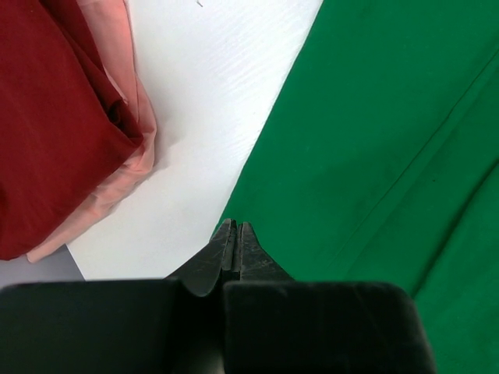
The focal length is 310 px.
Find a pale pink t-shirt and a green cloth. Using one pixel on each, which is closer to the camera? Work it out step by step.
Pale pink t-shirt: at (106, 15), depth ~ 25.7 cm
Green cloth: at (375, 151), depth ~ 21.2 cm
Comparison: 21.2 < 25.7
Closer: green cloth
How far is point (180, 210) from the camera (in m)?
0.287
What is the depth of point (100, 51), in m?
0.261
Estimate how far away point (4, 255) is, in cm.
31.1
